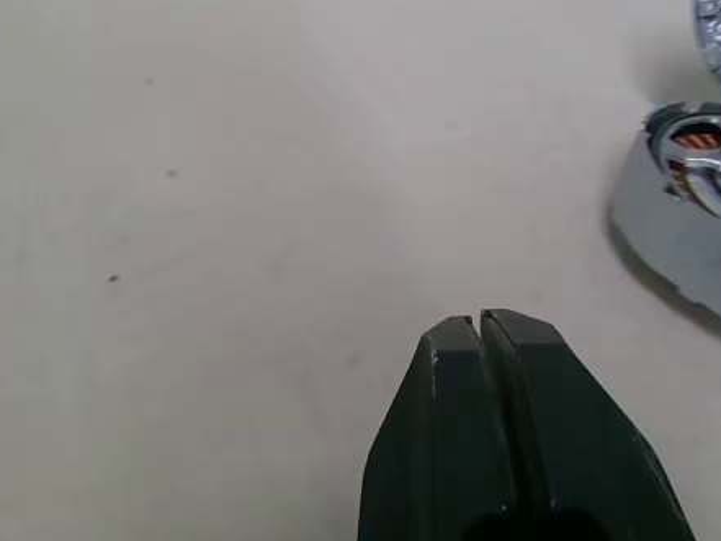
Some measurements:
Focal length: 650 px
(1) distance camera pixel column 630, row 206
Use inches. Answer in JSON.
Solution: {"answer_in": 6.9}
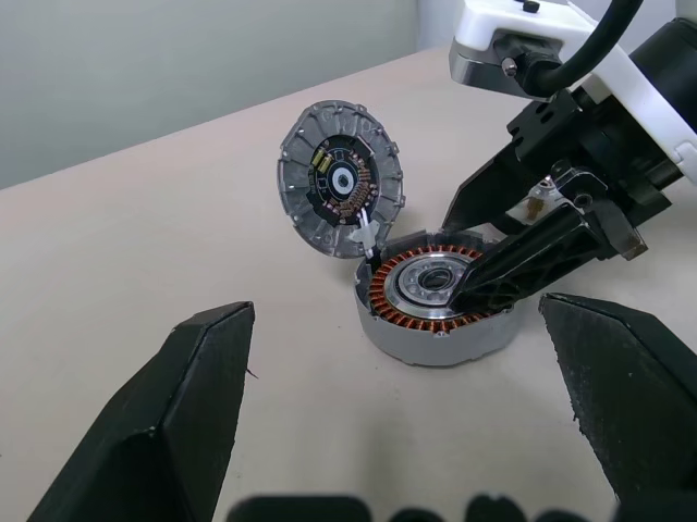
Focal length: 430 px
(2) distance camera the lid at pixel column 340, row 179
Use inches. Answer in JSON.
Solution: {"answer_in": 8.7}
